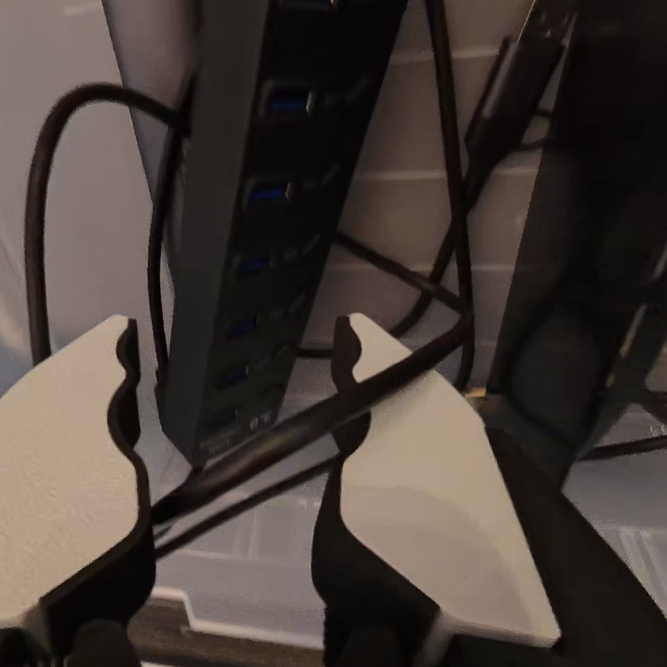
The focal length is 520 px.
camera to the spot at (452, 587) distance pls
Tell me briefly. Around 0.068 m.
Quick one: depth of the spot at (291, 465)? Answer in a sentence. The camera is 0.219 m from the spot at (291, 465).
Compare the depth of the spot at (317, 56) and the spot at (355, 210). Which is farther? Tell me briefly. The spot at (355, 210), I'd say.
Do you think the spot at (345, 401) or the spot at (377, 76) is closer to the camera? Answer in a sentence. The nearer one is the spot at (345, 401).
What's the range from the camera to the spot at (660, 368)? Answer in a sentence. I'd estimate 0.223 m.
